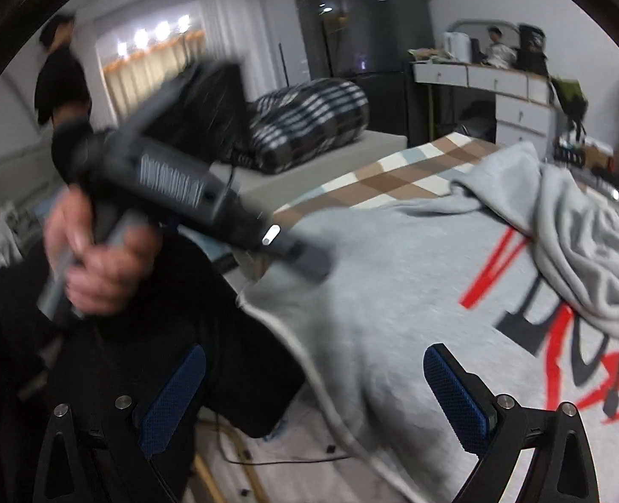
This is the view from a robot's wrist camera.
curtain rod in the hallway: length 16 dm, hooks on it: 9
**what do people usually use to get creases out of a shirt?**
an iron or a steamer

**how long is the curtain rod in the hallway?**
the hallway curtain rod is 16 dm long.

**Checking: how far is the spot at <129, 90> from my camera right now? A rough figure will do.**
242 cm

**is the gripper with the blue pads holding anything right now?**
no, there's nothing between its blue-padded fingers.

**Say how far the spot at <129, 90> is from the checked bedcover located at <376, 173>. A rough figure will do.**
385 cm

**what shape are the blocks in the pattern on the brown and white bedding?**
squares and rectangles

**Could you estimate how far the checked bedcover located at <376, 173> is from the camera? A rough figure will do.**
43 cm

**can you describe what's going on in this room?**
it's a bedroom with a grey piece of fabric with bold printing spread over a bed. someone in dark clothes is holding a black handheld device on the left, and another person is partly visible behind. there's a white desk with drawers and some clutter at the back.

